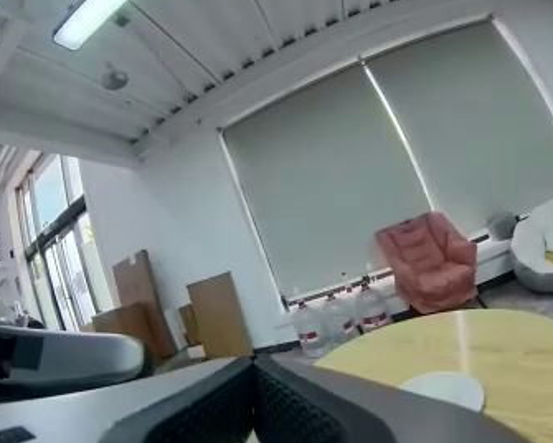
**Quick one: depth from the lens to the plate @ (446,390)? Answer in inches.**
12.4 inches.

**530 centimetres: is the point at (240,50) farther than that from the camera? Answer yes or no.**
No.

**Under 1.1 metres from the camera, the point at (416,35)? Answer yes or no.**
No.

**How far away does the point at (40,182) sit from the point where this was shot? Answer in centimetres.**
415.0 centimetres.

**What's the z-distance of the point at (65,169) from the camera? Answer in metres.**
3.828 metres.

